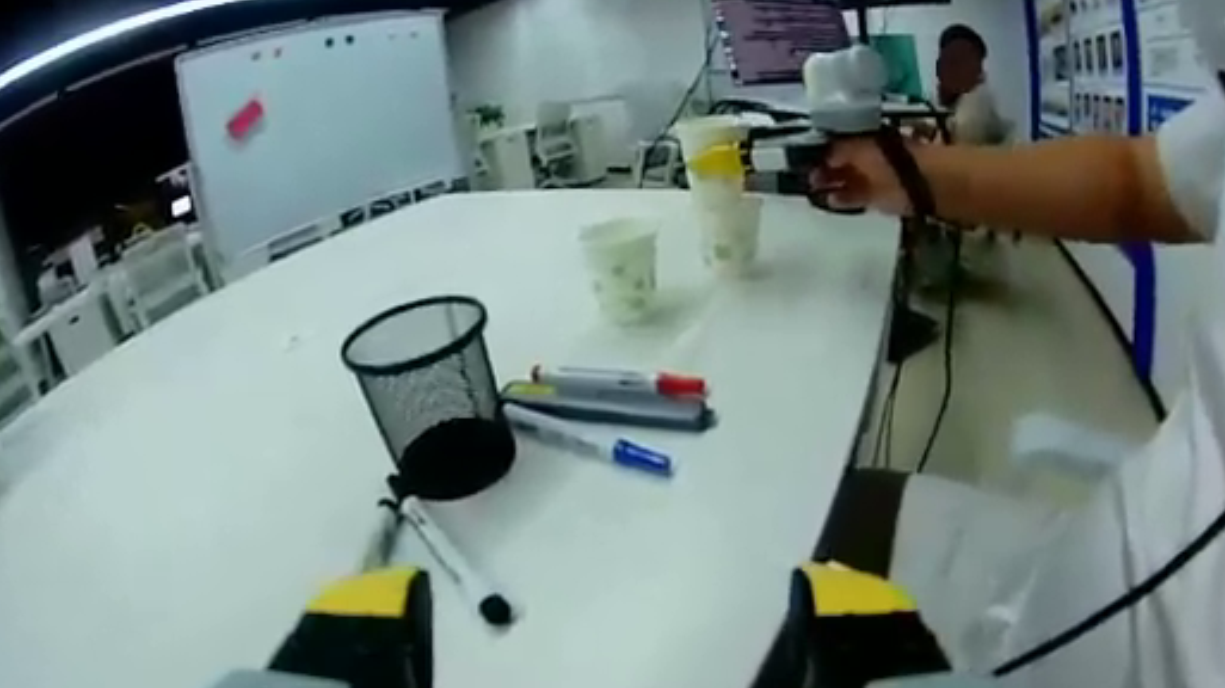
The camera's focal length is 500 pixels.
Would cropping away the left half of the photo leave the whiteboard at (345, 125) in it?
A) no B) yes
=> A
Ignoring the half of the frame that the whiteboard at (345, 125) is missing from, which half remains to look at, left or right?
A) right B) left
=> B
